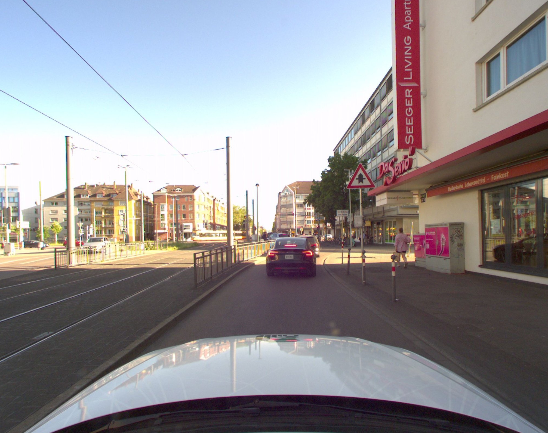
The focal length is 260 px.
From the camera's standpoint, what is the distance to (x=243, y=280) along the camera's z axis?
8.85 m

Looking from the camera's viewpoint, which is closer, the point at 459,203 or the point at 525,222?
the point at 459,203

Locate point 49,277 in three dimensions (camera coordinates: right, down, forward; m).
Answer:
(-8.50, 2.29, 9.84)

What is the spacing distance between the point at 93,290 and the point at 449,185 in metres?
11.5

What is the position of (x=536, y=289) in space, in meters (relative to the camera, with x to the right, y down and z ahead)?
(6.20, 1.71, 6.15)

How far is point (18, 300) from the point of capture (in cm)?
602

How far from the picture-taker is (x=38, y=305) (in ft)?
18.2

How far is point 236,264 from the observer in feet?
40.8

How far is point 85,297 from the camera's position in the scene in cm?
622

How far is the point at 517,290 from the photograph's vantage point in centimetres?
621

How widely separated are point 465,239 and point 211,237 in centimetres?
7546

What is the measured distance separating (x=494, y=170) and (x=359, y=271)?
203 inches

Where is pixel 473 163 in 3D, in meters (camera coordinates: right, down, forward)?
(5.50, -1.43, 7.43)

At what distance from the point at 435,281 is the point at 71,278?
12121 millimetres

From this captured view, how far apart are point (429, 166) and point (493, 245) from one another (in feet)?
12.6

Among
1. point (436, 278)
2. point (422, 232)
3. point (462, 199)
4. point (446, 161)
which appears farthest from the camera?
point (422, 232)

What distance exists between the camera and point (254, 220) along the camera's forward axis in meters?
37.6

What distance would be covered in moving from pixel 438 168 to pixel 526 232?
286 inches

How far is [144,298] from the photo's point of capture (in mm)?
6009

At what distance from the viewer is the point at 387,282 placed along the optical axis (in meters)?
7.74

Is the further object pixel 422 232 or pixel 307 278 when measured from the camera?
pixel 422 232

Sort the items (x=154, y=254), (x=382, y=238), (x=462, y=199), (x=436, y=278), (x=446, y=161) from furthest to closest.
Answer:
1. (x=382, y=238)
2. (x=154, y=254)
3. (x=462, y=199)
4. (x=436, y=278)
5. (x=446, y=161)
